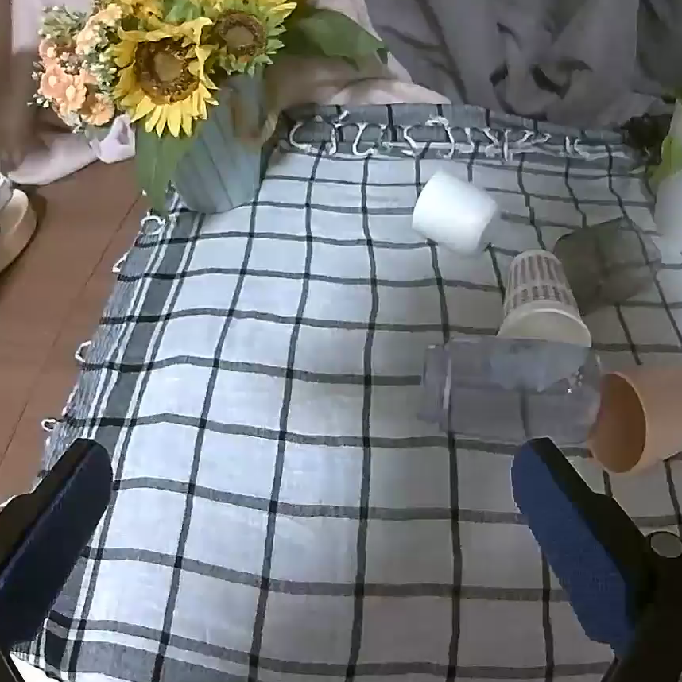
Operator: Does the white cup at (457, 214) measure more than 17 cm in width? Answer in JSON.
Robot: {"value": false}
Operator: With the brown paper cup at (664, 412) as the goal, is the required motion of the white cup at (457, 214) to the left or to the right in the image? Answer in JSON.
Robot: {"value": "right"}
Operator: The white cup at (457, 214) is the target. Does the brown paper cup at (664, 412) need to go farther from the camera or closer to it to reach it? Answer with one word. Answer in JSON.
Robot: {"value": "farther"}
Operator: When the brown paper cup at (664, 412) is moved to the white cup at (457, 214), is the motion up or down in the image? Answer in JSON.
Robot: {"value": "up"}
Operator: To head to the brown paper cup at (664, 412), should the patterned paper cup at (540, 293) move down or up in the image? Answer in JSON.
Robot: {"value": "down"}
Operator: The patterned paper cup at (540, 293) is where the brown paper cup at (664, 412) has to end up. Which way does it move, left or right? Answer in JSON.
Robot: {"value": "left"}
